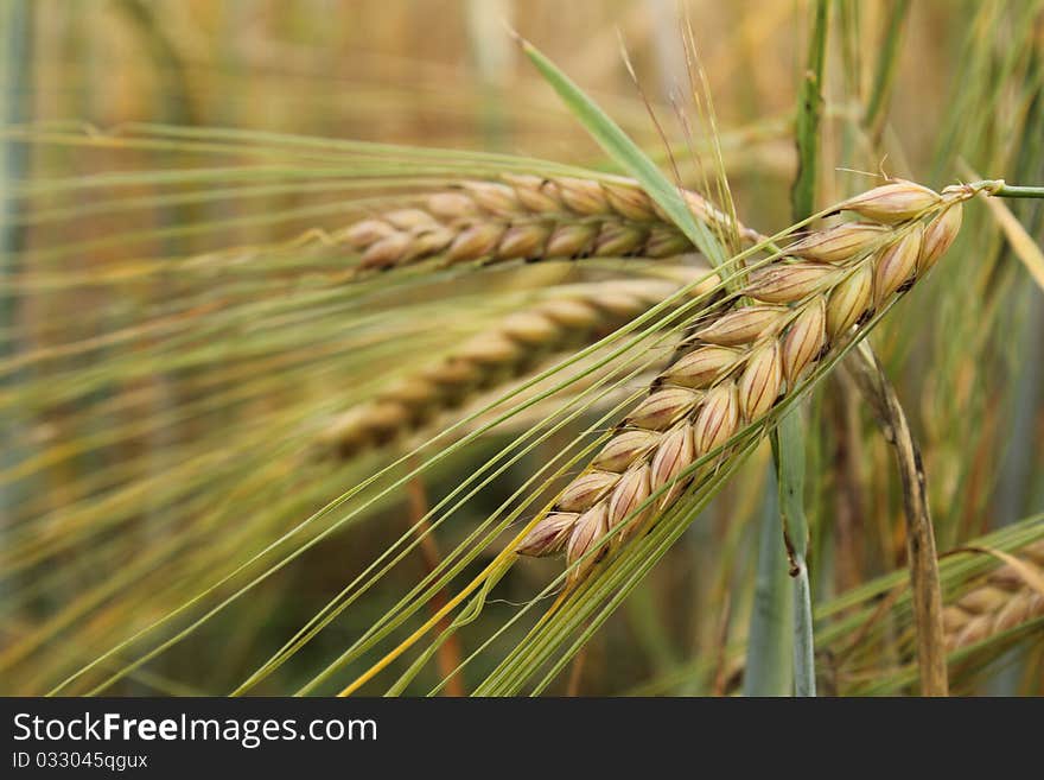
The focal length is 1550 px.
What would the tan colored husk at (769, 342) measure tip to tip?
About 7.5 cm
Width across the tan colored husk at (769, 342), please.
About 1.4 cm
